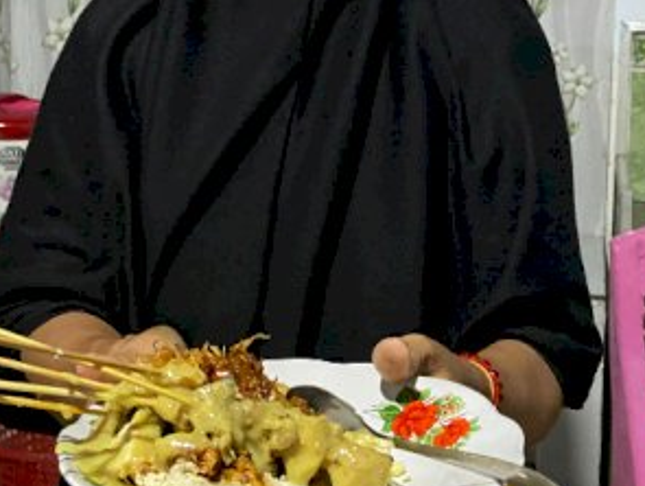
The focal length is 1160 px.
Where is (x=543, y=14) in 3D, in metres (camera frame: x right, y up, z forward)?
(0.46, 0.47, 2.39)

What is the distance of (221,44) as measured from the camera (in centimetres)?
109

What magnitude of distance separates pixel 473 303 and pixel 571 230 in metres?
0.11

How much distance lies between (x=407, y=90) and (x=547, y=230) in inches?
7.1

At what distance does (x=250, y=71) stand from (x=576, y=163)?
4.96ft

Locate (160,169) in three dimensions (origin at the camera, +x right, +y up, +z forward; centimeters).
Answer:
(-15, 7, 107)

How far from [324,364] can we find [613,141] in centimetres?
161

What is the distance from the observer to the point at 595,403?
214 centimetres

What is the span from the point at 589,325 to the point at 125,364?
1.41 ft

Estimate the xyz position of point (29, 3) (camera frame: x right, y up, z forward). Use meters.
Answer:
(-0.68, 0.56, 2.65)

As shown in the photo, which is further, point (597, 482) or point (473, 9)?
point (597, 482)

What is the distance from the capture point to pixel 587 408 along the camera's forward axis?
6.97 ft

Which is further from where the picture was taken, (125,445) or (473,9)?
(473,9)

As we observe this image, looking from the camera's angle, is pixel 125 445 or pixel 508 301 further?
pixel 508 301

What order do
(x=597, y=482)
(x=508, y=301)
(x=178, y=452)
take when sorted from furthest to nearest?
(x=597, y=482), (x=508, y=301), (x=178, y=452)

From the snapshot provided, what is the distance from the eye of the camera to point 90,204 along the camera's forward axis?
1.08 meters

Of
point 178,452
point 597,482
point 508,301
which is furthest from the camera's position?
point 597,482

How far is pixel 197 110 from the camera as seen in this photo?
42.2 inches

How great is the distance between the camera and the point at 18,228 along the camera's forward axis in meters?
1.08

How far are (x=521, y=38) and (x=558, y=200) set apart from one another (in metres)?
0.16

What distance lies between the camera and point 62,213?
1073mm

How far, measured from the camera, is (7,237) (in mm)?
1086

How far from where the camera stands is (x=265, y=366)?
949 mm
